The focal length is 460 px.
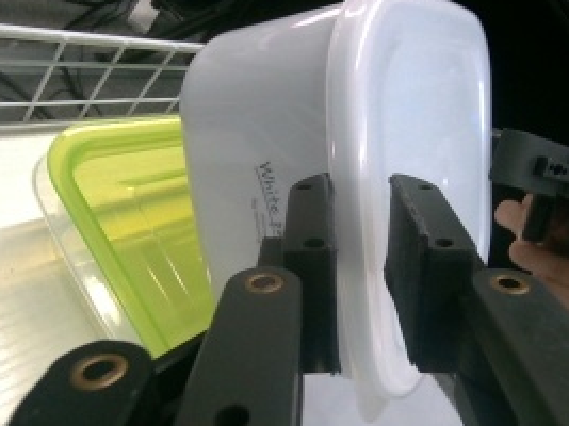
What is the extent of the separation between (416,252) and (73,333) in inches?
5.72

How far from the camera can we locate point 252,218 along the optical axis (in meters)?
0.163

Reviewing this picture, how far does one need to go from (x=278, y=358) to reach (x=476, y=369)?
3.6 cm

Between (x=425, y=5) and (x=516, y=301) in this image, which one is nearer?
(x=516, y=301)

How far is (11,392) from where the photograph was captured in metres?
0.159

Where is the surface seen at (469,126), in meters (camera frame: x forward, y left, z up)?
(0.179, -0.074, 0.035)

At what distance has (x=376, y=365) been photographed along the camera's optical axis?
4.72 inches

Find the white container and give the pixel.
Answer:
(252, 109)

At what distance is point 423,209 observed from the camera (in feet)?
0.302

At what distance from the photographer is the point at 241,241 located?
165 mm

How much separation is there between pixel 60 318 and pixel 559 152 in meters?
0.214

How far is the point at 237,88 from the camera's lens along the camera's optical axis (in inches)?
6.13

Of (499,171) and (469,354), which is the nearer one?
(469,354)

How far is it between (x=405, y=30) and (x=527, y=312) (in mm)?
99

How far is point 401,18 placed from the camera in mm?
131

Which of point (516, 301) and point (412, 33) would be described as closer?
point (516, 301)

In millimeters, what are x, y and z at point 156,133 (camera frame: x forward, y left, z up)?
(191, 50, 32)

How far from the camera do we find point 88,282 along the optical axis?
0.610ft
